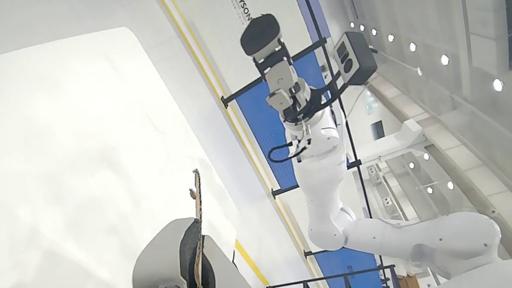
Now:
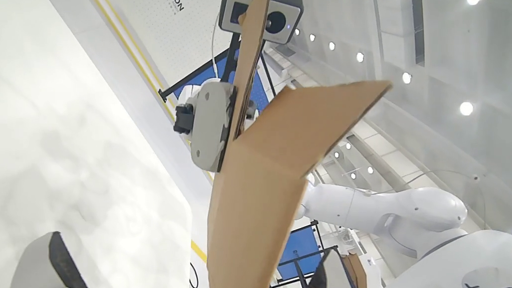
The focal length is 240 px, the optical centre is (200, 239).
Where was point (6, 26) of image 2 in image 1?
[108, 70]
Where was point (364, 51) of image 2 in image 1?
[450, 54]
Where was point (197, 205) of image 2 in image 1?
[248, 209]
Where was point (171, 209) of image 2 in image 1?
[220, 212]
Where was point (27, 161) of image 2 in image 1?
[118, 173]
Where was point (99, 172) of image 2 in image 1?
[165, 180]
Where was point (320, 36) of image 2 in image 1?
[400, 37]
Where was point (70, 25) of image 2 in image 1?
[147, 40]
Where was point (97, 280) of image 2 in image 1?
hidden
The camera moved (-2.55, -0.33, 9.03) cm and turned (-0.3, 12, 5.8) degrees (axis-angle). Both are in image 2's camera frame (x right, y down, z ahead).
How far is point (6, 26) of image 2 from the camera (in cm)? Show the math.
In image 1: (108, 70)
Lens distortion: too large to triangulate
Depth ~ 30.0 cm
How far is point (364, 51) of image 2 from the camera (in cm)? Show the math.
In image 1: (450, 54)
Lens distortion: too large to triangulate
Depth ~ 427.1 cm
